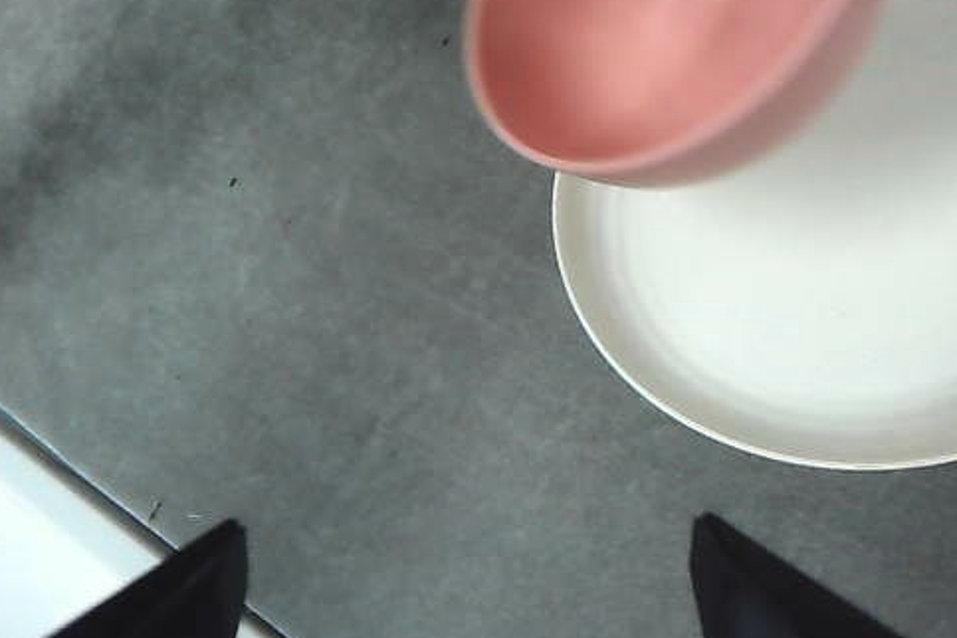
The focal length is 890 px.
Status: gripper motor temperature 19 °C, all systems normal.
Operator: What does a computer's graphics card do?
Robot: It produces the images shown on the screen and can handle many calculations in parallel.
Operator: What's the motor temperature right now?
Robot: The gripper motor is at 19 °C.
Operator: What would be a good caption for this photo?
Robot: Pink and white tableware over a grey surface, seen from a gripper's camera.
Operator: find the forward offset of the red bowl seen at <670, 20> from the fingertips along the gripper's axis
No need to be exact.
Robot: I'd say 8 inches.
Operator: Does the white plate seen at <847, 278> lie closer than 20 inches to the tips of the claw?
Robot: yes
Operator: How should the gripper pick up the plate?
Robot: Grip it gently by its raised rim and keep it level while lifting.
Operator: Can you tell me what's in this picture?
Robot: A pink bowl-like object is in front of part of a round white plate on a mottled grey surface, with two dark gripper fingers at the bottom edge.
